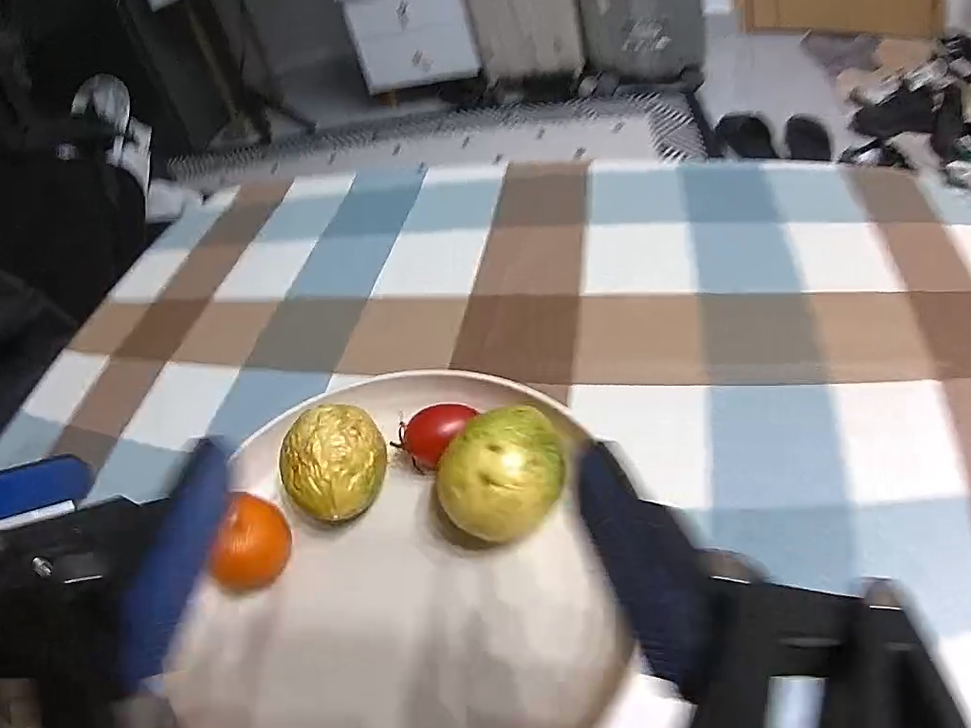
Query: Verify: width of the fruit at (x=504, y=464) > 0.07 m? Answer in JSON.
Result: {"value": false}
Query: Which one is more in the foreground, the cream plate at (x=414, y=675) or the tomato at (x=251, y=551)? Answer in JSON.
Result: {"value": "cream plate"}
Query: In this picture, how far from the camera is the fruit at (x=504, y=464), in m? Answer in JSON.
Result: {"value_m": 0.206}
